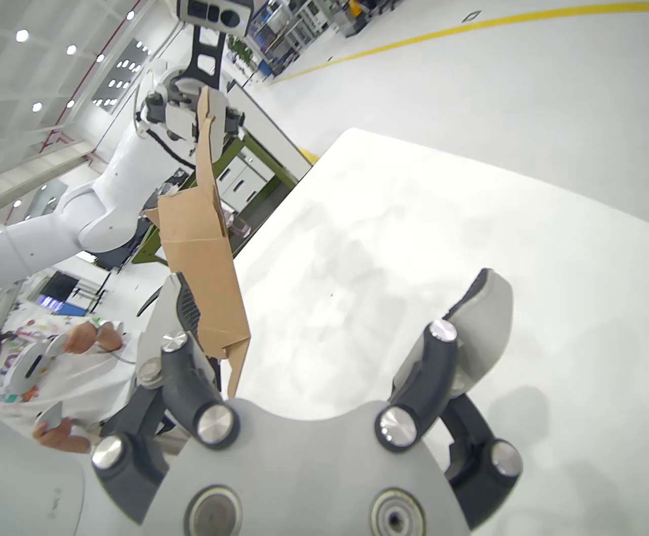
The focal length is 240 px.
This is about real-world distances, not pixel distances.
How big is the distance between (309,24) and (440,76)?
3.046 metres

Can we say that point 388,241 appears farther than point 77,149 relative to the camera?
No

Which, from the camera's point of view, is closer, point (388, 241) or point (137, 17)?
point (388, 241)

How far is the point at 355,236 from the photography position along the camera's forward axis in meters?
0.425

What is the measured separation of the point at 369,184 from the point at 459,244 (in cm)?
22.7

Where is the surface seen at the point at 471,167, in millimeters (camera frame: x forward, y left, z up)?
(331, -217, 120)

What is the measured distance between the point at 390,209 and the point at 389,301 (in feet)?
0.524

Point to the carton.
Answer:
[203,254]

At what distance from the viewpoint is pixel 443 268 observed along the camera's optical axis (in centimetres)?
29.2

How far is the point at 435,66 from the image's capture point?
5.401 feet

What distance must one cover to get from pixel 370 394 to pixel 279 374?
175 mm

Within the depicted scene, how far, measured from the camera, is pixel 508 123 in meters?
1.045

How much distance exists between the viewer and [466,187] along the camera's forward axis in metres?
0.323

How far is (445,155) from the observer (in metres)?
0.375

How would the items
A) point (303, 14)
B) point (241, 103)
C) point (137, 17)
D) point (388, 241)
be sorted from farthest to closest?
point (137, 17) → point (303, 14) → point (241, 103) → point (388, 241)

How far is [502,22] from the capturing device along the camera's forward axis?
4.539 ft

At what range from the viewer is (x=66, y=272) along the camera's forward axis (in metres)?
3.668

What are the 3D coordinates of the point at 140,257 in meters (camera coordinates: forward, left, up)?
(0.925, 0.703, -0.019)
